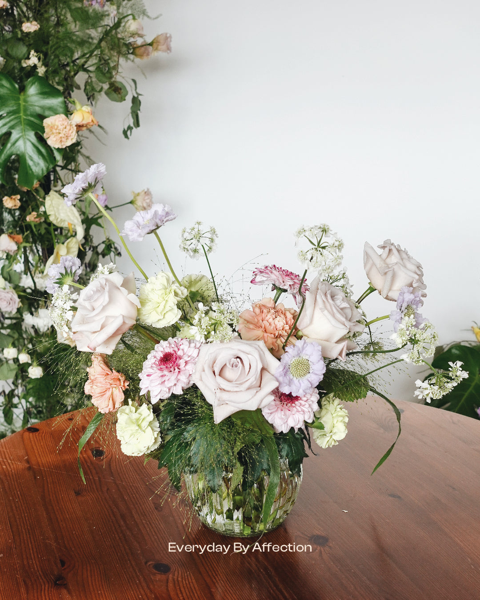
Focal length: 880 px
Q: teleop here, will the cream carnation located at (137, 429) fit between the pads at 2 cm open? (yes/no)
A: No
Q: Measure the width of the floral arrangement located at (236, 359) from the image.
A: 42.6 cm
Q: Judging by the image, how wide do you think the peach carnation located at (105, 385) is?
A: 6.2 cm
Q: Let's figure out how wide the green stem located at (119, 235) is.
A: 0.3 cm
